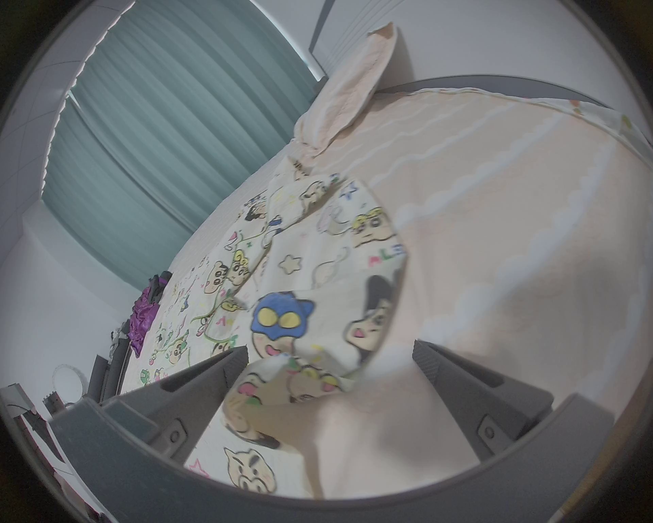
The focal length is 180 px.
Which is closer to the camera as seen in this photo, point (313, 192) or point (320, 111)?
point (313, 192)

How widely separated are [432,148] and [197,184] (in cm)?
179.3

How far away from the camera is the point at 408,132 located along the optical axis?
213 mm

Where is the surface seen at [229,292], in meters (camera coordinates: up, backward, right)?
(-0.037, -0.196, -0.118)

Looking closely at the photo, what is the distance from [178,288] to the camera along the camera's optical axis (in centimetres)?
44.5

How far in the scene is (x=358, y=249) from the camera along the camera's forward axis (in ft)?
0.428

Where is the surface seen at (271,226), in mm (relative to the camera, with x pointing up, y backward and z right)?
(45, -216, -70)

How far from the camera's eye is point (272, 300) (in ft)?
0.348

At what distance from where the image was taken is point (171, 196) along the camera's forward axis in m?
1.260

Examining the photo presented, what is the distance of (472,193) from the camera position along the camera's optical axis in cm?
10.5

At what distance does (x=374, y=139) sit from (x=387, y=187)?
0.166 meters

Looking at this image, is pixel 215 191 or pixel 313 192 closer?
pixel 313 192

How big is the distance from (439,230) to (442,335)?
70 millimetres

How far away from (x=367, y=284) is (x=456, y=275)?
0.052 meters

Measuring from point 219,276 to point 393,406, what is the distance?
0.854 feet

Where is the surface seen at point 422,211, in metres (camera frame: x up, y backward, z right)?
(0.038, -0.121, 0.074)

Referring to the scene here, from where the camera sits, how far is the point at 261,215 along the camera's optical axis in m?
0.286

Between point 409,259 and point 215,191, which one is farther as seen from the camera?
point 215,191

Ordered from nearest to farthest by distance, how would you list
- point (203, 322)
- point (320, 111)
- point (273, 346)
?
point (273, 346) < point (203, 322) < point (320, 111)

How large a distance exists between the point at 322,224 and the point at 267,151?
1.507m

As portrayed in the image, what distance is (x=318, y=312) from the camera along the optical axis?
0.323 feet

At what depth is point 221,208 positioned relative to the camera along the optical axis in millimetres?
954

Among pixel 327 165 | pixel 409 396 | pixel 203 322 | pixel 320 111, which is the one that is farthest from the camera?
pixel 320 111
